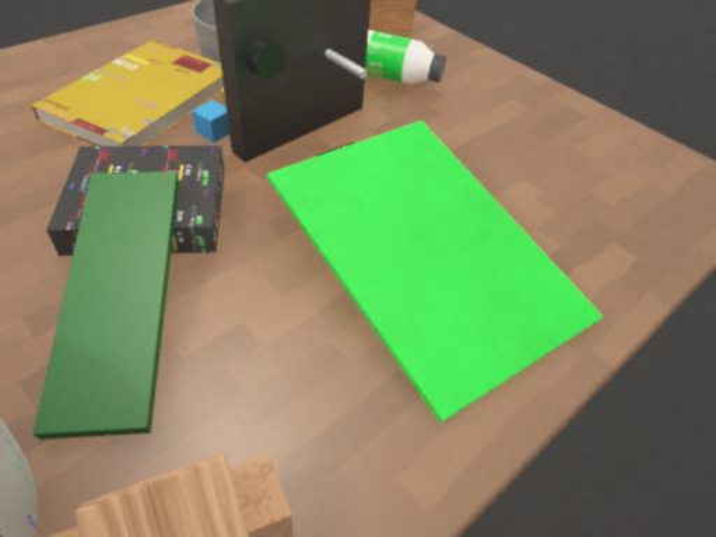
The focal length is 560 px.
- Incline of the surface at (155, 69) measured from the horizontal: 0 degrees
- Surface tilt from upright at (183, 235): 0 degrees
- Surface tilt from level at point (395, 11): 90 degrees
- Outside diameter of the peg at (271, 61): 1.2 inches
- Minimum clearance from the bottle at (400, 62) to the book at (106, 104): 5.4 inches
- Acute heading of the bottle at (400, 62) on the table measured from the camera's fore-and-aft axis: 74 degrees
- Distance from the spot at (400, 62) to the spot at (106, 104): 12.5 inches
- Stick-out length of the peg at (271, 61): 0.6 inches
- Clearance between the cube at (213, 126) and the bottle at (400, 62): 6.9 inches
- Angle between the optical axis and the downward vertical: 43 degrees
